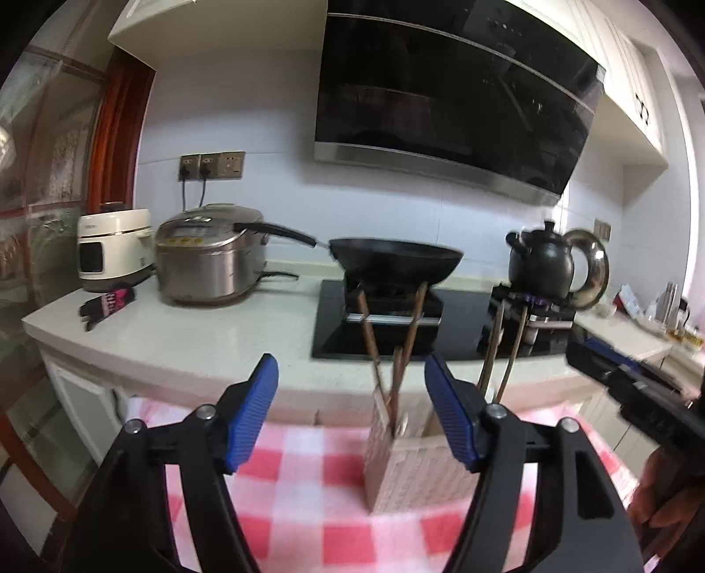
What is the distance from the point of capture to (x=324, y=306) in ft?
1.982

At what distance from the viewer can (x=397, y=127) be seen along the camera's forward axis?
641 millimetres

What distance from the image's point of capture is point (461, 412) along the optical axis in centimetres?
8.0

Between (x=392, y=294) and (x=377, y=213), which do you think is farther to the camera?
(x=377, y=213)

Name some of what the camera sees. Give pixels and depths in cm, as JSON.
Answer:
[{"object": "red-checked cloth", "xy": [304, 489], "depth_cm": 26.5}]

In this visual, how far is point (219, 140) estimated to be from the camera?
745 mm

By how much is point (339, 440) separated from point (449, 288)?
0.666m

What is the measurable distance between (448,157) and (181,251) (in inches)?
29.20

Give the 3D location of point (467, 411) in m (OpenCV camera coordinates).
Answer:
(0.039, 0.041, 0.079)

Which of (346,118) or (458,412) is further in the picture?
(346,118)

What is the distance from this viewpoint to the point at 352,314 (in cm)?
54.9

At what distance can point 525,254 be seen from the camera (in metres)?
0.600

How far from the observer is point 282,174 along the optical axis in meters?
0.801

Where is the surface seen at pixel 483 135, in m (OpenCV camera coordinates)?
(0.387, -0.453, 0.635)

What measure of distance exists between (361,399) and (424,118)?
698mm

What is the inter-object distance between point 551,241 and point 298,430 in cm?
73.0

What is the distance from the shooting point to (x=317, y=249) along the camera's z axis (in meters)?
0.888

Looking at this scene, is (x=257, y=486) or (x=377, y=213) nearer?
(x=257, y=486)
